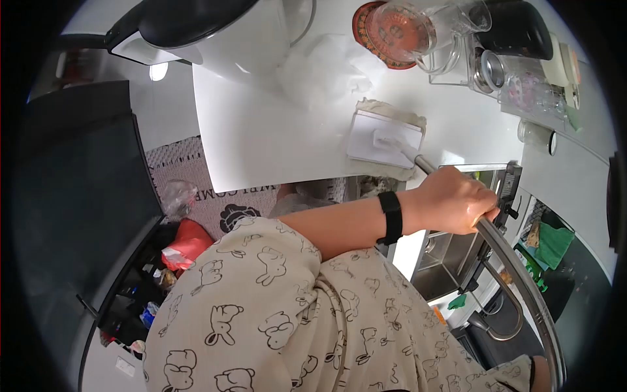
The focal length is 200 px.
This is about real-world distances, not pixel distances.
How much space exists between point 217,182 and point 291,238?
0.916 feet

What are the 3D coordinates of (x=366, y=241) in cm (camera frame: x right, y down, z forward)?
(6.0, 4.8, 23.8)

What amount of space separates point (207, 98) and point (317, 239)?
0.323m

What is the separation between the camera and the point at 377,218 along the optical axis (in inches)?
9.54

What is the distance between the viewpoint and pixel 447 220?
0.629ft

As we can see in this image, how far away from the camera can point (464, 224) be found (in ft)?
0.582

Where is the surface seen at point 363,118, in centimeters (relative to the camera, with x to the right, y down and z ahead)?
(8.9, -16.1, 35.4)

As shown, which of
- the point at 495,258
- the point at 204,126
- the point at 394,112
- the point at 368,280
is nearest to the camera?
the point at 368,280

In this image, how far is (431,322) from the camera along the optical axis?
0.206 m

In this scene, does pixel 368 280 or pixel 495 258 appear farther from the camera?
pixel 495 258

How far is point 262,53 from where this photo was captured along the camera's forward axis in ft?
0.895

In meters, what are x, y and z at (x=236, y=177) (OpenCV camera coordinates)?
(-0.165, -0.051, 0.385)

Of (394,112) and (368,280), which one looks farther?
(394,112)

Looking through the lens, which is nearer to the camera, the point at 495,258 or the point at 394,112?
the point at 394,112

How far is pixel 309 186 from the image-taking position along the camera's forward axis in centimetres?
124.2

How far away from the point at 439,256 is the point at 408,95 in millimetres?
883

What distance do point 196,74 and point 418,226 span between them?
0.455 metres

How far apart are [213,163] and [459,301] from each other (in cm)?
129.6

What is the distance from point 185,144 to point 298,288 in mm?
1307

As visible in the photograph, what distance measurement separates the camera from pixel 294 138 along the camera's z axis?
1.175ft

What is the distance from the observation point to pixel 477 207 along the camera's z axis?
0.533ft

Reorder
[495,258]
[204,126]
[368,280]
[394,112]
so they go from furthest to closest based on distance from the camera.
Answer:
[495,258] → [394,112] → [204,126] → [368,280]

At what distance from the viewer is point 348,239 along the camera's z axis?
0.236 metres
